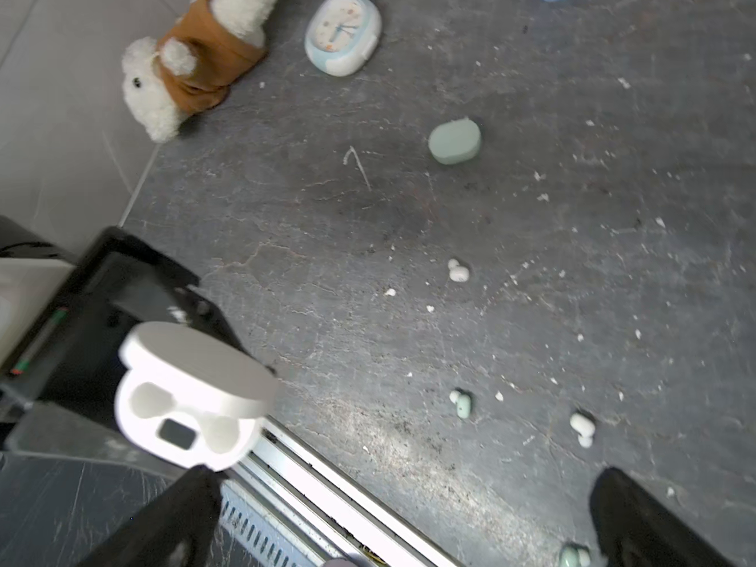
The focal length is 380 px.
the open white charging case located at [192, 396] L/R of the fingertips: Left
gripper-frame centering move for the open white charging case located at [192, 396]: Left 83 mm / down 23 mm
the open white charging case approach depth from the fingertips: 52 mm
